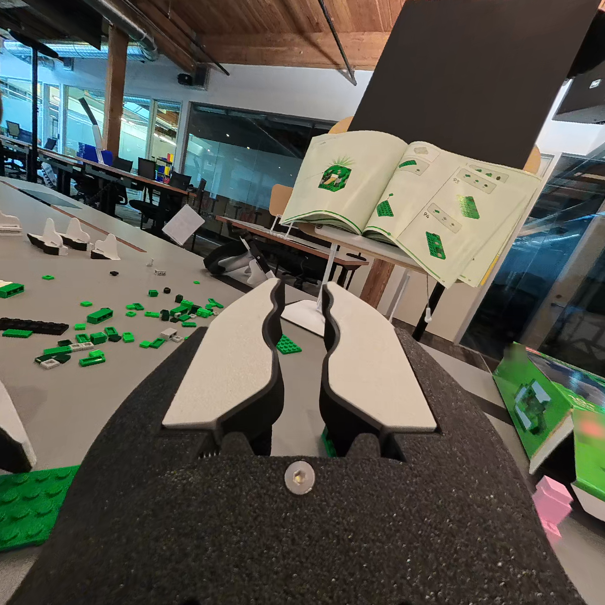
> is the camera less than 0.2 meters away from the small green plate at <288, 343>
No.
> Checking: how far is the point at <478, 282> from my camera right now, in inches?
13.8 inches.
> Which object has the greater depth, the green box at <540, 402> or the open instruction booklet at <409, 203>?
The open instruction booklet.
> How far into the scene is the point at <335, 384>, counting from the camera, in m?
0.073 meters.
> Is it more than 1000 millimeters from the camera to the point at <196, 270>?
No.
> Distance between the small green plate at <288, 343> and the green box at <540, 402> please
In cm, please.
30.8 centimeters.
